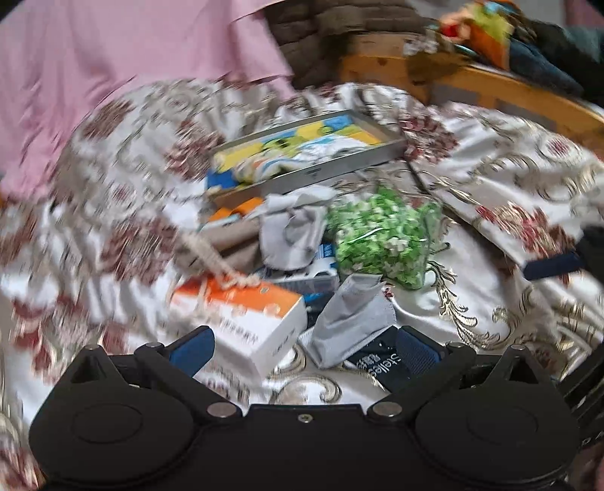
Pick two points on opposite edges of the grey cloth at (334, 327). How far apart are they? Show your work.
Real span ≈ 9.3 cm
Edges: (305, 349), (382, 292)
Apparent span = sqrt((382 - 305)^2 + (349 - 292)^2) = 96 px
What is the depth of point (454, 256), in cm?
30.8
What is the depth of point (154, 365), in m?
0.078
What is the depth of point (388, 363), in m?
0.241
